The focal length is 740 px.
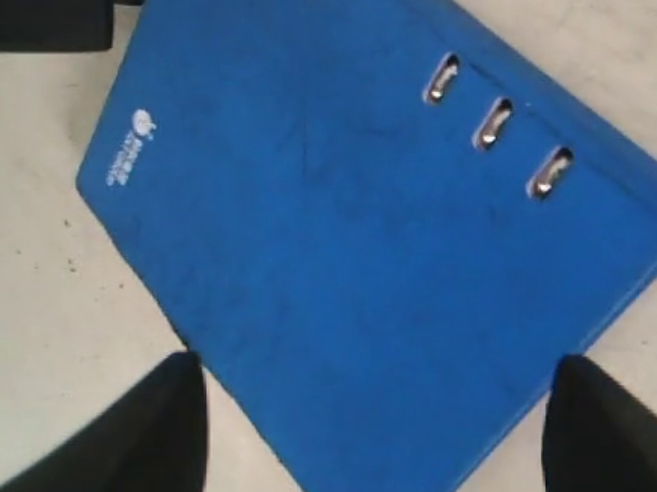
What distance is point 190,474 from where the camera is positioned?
11.4cm

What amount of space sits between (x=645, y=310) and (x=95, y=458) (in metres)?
0.14

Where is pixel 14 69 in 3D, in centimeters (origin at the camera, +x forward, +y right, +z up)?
(36.4, -14.9, 8.4)

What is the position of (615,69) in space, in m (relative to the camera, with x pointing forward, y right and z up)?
(0.179, 0.071, 0.044)

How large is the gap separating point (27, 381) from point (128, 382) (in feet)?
0.28

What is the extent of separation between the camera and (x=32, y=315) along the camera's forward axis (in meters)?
0.38

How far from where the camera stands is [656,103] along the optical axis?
0.17 metres

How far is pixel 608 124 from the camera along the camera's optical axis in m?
0.18

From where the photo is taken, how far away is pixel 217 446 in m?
0.29

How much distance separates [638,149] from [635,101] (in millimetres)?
12

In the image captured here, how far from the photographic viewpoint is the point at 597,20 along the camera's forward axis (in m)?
0.18

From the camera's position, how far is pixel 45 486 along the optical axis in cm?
8.3

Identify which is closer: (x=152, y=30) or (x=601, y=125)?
(x=601, y=125)

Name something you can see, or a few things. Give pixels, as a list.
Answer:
- binder (354,226)

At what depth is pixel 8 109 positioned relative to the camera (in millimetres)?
372

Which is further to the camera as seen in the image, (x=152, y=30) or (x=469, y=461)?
(x=152, y=30)

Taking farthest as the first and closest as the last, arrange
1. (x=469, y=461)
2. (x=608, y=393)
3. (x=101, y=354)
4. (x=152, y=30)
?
(x=101, y=354) > (x=152, y=30) > (x=469, y=461) > (x=608, y=393)

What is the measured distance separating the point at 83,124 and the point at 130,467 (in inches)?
10.45
